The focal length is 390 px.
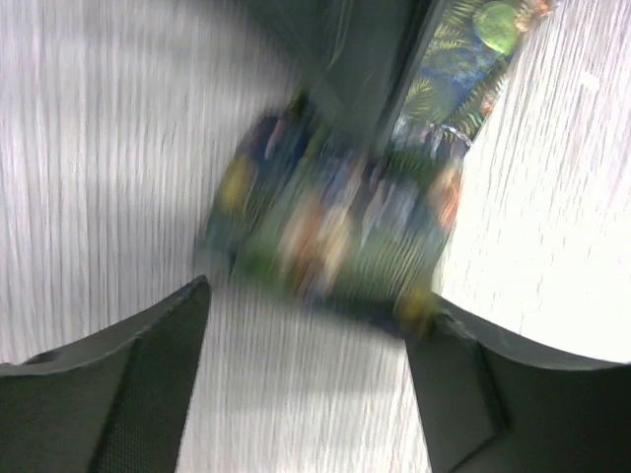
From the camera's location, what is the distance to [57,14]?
0.419 ft

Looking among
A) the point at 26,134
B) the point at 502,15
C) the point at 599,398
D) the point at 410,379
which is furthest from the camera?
the point at 410,379

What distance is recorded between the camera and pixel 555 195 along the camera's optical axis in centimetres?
16.1

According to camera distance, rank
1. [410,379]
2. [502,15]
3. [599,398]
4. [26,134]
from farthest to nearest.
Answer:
[410,379], [26,134], [502,15], [599,398]

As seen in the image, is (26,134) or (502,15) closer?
(502,15)

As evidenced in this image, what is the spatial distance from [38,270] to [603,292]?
0.238 meters

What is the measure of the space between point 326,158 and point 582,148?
0.113 metres

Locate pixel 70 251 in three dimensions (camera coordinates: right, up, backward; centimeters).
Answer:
(-9.3, -0.5, -14.5)

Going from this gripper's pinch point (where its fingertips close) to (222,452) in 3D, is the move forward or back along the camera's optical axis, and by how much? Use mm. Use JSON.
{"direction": "forward", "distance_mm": 22}

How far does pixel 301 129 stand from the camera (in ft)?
0.409

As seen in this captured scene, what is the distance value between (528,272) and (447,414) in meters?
0.097

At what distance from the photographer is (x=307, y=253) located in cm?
11.8

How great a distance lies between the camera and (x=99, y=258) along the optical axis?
14.7 centimetres

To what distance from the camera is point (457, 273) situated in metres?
0.164

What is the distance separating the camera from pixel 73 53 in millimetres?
131

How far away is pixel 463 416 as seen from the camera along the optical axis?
0.086m

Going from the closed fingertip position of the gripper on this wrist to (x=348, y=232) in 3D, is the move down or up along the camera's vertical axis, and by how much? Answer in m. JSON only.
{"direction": "up", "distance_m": 0.020}

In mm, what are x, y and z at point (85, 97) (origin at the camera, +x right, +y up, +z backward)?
(-81, 50, -134)

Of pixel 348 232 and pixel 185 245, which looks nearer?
pixel 348 232

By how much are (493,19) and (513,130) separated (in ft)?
0.169

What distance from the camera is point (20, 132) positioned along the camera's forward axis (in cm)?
13.4

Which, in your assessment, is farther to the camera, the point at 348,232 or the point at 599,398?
the point at 348,232

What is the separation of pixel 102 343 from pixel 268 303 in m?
0.078

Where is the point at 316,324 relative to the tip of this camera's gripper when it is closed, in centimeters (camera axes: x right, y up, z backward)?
(0.4, -1.8, -1.3)

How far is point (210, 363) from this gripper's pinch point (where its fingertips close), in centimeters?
5.4

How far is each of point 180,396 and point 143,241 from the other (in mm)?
63

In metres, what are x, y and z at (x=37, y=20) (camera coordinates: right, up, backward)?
(-0.093, 0.073, -0.127)
